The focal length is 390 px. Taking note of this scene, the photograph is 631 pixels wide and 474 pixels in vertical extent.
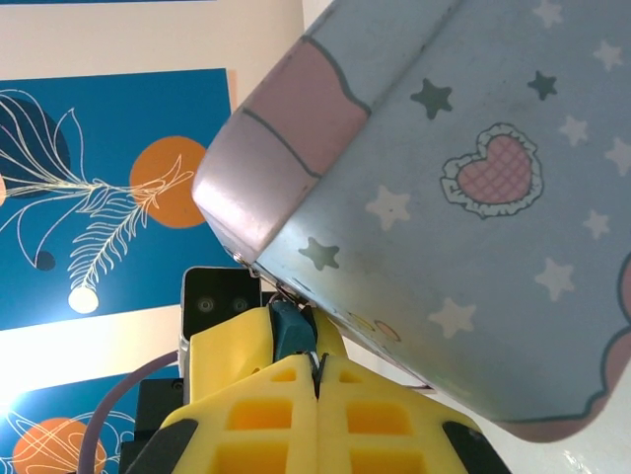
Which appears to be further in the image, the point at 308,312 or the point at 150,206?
the point at 150,206

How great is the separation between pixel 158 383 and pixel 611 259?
0.567 feet

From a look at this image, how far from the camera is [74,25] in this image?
0.613 meters

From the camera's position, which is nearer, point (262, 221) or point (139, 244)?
point (262, 221)

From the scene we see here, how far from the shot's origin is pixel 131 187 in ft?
2.220

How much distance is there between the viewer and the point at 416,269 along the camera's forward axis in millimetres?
71

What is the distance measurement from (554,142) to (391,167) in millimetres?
31

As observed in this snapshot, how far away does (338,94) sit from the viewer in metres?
0.066

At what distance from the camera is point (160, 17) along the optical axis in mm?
634

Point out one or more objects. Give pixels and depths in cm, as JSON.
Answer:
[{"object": "padlock", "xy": [291, 331], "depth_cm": 11.2}, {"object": "key", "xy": [315, 363], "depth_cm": 8.6}]

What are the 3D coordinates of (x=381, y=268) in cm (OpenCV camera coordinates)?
(1.3, 0.6, 7.2)

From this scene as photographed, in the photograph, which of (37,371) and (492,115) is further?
(37,371)

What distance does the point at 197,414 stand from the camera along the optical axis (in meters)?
0.065

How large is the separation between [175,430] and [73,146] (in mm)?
723

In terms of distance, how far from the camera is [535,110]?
0.231 ft

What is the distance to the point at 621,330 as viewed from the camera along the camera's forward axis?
0.070 metres

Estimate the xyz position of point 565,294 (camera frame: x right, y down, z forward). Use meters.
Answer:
(0.046, 0.011, 0.070)

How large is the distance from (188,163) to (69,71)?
23.2 centimetres
